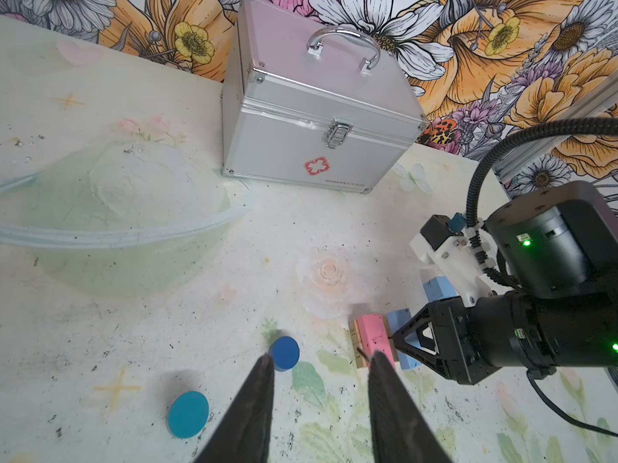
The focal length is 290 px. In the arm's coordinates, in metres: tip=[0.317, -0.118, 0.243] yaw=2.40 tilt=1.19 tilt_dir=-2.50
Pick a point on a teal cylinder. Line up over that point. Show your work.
Teal cylinder: pixel (188, 412)
Spot straight below the gripper: (210, 429)
Error right in the picture ~ -0.023 m
Error up in the picture ~ 0.009 m
Picture right, in the arm's axes = (cos(yaw), sin(yaw)) = (cos(2.40), sin(2.40)) = (-0.737, 0.675)
Picture up, in the arm's axes = (-sin(yaw), cos(yaw)) = (-0.675, -0.737)
Move = error right * picture right + error up * picture up = -0.023 * (-0.737, 0.675) + 0.009 * (-0.675, -0.737) = (0.011, -0.022) m
Goal = tip + move = (0.317, -0.118) + (0.011, -0.022) = (0.328, -0.140) m
Length of the move = sqrt(0.011**2 + (-0.022)**2) = 0.025 m
Lined up already (within 0.02 m)? 0.025 >= 0.02, so no
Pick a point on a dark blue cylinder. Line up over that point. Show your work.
Dark blue cylinder: pixel (284, 351)
Spot straight below the gripper: (210, 429)
Error right in the picture ~ 0.058 m
Error up in the picture ~ 0.061 m
Picture right, in the arm's axes = (cos(yaw), sin(yaw)) = (cos(2.40), sin(2.40)) = (-0.737, 0.675)
Picture up, in the arm's axes = (-sin(yaw), cos(yaw)) = (-0.675, -0.737)
Move = error right * picture right + error up * picture up = 0.058 * (-0.737, 0.675) + 0.061 * (-0.675, -0.737) = (-0.084, -0.006) m
Goal = tip + move = (0.317, -0.118) + (-0.084, -0.006) = (0.233, -0.124) m
Length of the move = sqrt((-0.084)**2 + (-0.006)**2) = 0.084 m
Lined up already (within 0.02 m)? 0.084 >= 0.02, so no
